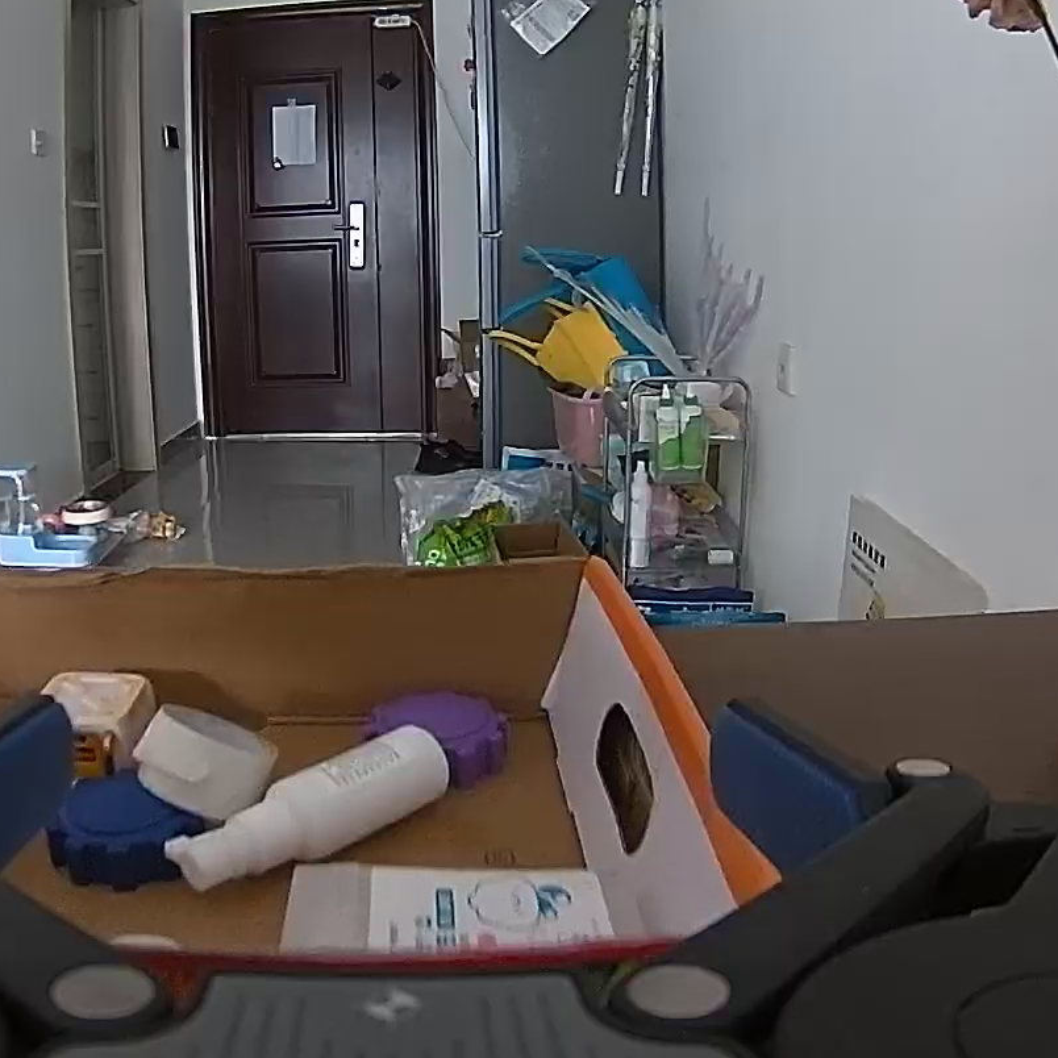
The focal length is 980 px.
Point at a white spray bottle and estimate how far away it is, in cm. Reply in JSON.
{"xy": [328, 802], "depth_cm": 29.8}
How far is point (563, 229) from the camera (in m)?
2.837
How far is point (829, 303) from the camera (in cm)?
144.0
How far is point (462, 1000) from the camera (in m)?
0.055
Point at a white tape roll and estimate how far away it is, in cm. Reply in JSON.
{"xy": [203, 755], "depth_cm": 30.2}
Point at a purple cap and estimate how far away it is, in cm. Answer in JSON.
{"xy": [440, 729], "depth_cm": 35.0}
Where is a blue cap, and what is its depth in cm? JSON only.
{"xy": [117, 828], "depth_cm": 29.0}
